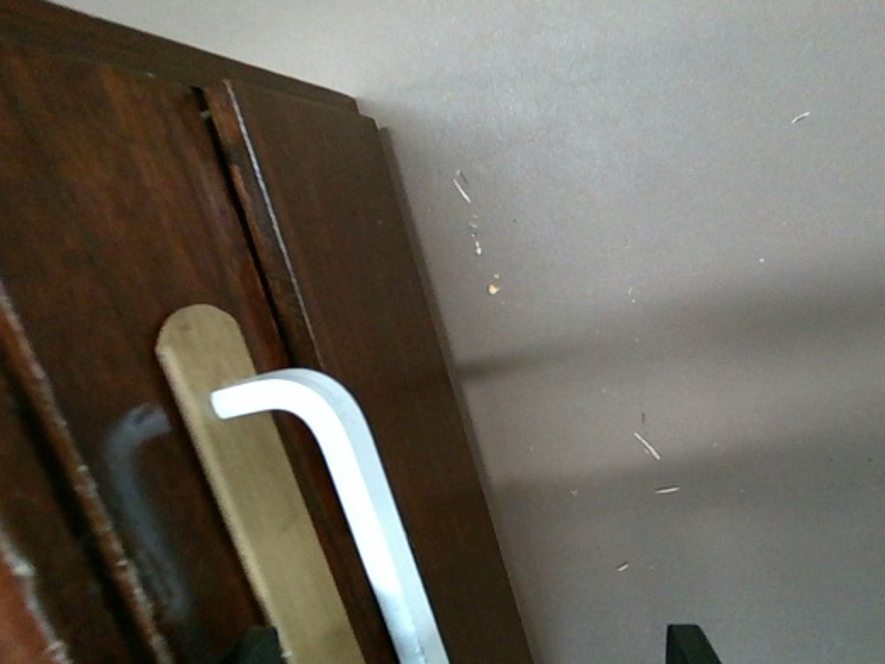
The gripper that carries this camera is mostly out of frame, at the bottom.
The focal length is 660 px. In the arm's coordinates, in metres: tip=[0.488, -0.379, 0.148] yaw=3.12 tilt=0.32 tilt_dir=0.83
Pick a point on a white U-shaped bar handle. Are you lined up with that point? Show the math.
White U-shaped bar handle: pixel (303, 393)
Where the gripper would land: (562, 416)
Offset right in the picture ≈ -0.038 m
Offset up in the picture ≈ 0.063 m
Picture right, in the arm's axes = (cos(yaw), sin(yaw)) = (cos(3.12), sin(3.12)) = (-1.000, 0.022)
Picture up, in the arm's axes = (-sin(yaw), cos(yaw)) = (-0.022, -1.000)
Move = offset right × picture right + offset up × picture up = -0.038 × (-1.000, 0.022) + 0.063 × (-0.022, -1.000) = (0.037, -0.064) m
New position = tip + move = (0.488, -0.379) + (0.037, -0.064) = (0.525, -0.443) m
Length of the move = √(0.037² + (-0.064)²) = 0.074 m
Lined up (within 0.02 m)? 0.074 ≥ 0.02, so no
